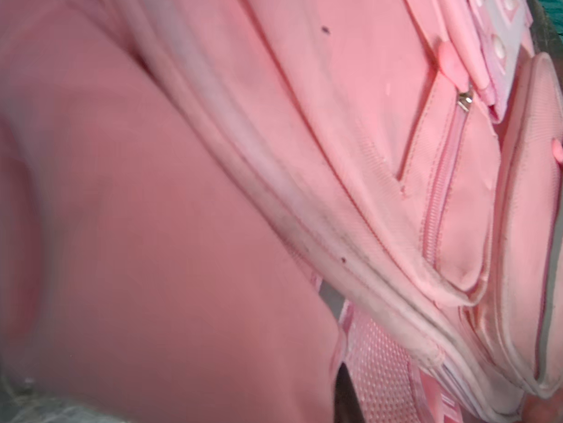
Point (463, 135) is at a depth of 146 mm.
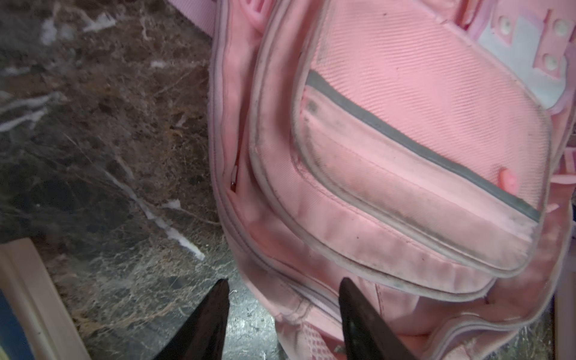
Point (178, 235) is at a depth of 143 mm.
